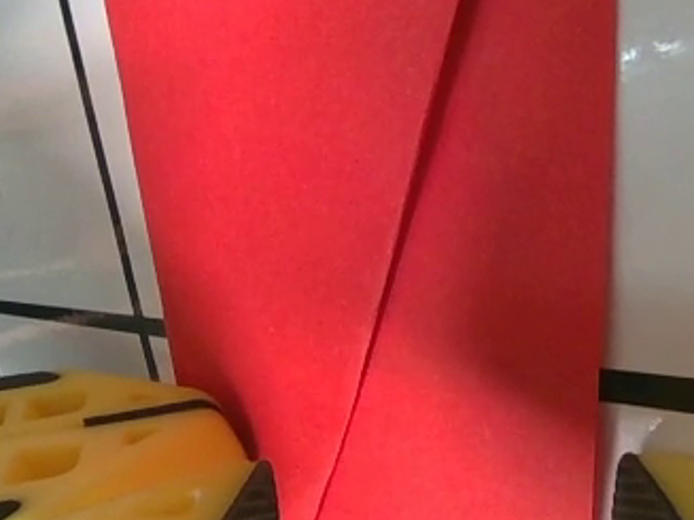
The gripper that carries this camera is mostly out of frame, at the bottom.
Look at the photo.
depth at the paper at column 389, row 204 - 11 centimeters.
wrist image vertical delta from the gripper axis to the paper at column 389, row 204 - Up: 2 centimeters.
